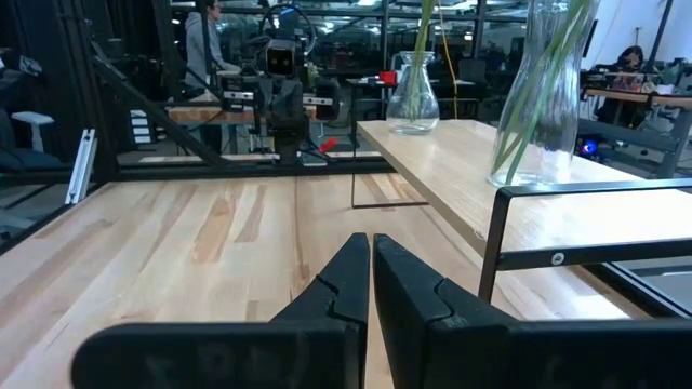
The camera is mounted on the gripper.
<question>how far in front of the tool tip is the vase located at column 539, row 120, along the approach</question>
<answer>Approx. 6 in.</answer>
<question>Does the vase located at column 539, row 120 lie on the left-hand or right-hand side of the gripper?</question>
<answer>Right.</answer>
